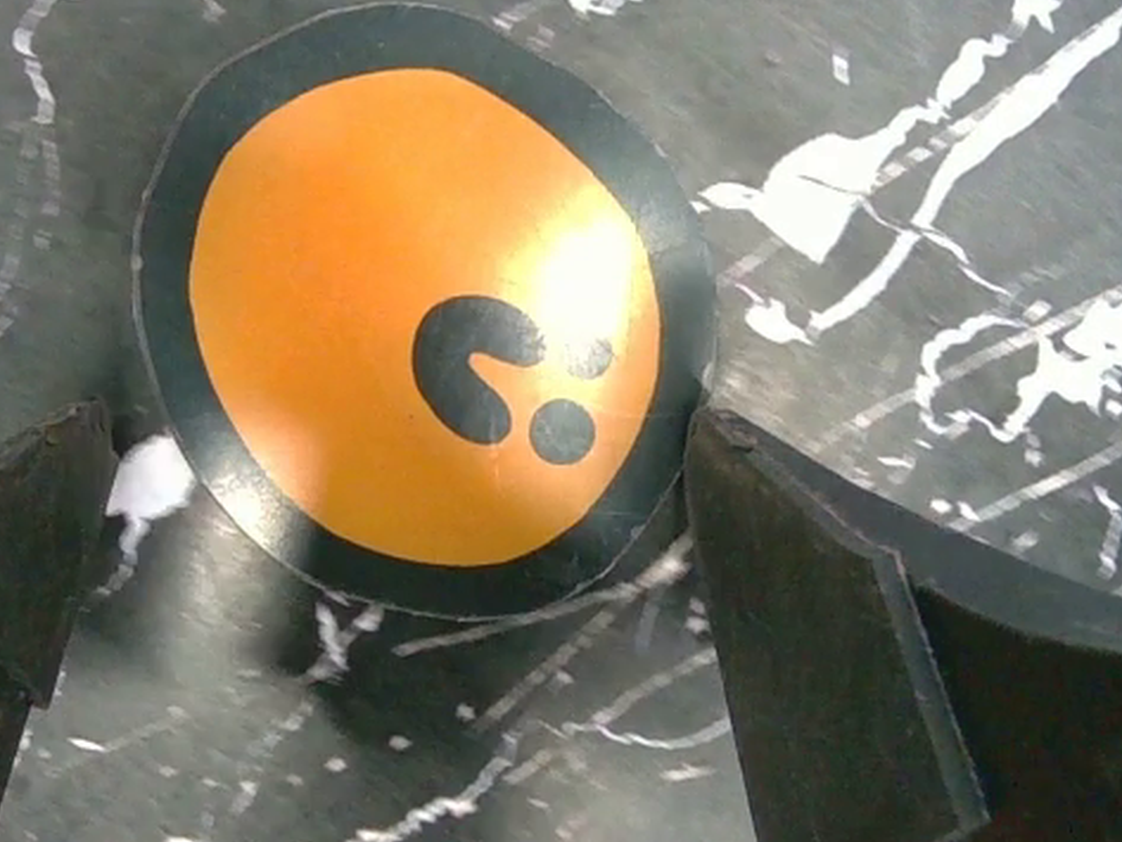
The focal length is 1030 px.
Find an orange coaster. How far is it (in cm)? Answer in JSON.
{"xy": [423, 273], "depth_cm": 14.5}
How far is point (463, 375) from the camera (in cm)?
14.7
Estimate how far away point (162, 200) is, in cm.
15.0
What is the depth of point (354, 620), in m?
0.16
